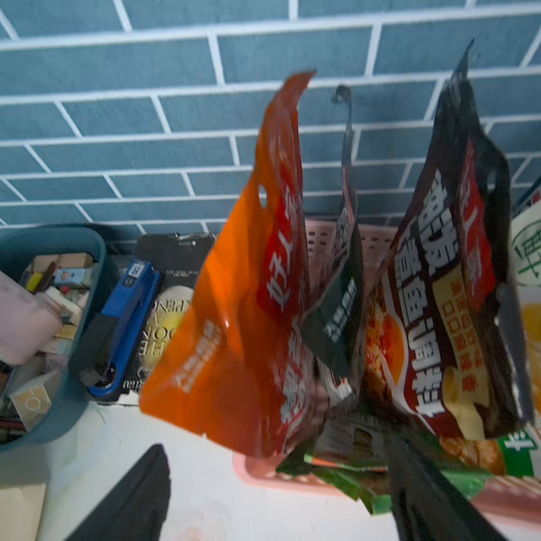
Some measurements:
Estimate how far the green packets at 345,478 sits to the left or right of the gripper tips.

2.0 in to the right

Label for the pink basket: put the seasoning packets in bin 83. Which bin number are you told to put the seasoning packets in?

Bin 83

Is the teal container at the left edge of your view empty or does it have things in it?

It has a jumble of small items in it.

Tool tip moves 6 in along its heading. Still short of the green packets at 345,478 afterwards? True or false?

false

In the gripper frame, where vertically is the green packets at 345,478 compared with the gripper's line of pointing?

4.9 in down

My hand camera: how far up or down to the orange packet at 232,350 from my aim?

0.4 in up

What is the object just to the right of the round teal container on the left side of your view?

A blue stapler

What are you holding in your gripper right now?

Nothing

